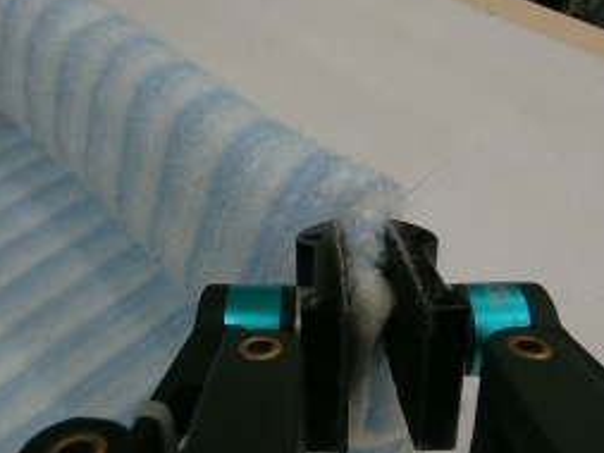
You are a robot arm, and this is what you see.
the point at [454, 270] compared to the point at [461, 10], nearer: The point at [454, 270]
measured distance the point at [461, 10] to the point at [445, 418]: 12.7 inches
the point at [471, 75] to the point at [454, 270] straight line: 5.5 inches
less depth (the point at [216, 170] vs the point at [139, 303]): The point at [216, 170]
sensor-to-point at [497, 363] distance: 2.6 inches
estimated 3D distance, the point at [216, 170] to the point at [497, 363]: 3.9 inches
